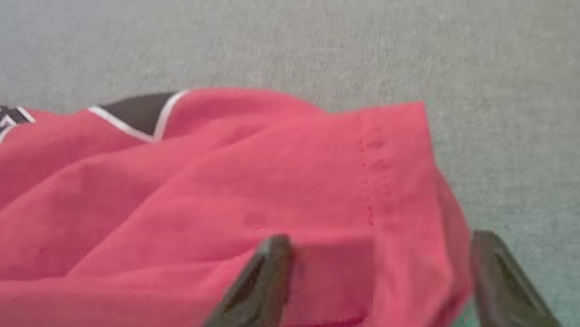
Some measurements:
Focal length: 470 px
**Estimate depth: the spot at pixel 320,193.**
12.0 cm.

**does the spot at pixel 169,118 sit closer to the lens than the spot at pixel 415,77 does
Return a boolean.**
True

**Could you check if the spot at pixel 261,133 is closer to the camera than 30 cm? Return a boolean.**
True

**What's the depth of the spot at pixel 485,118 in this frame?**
17.8 cm.

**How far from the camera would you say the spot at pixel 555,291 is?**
13.3 cm.

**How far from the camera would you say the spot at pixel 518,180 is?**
15.9 cm.

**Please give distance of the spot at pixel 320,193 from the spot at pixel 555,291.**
8.3 cm.

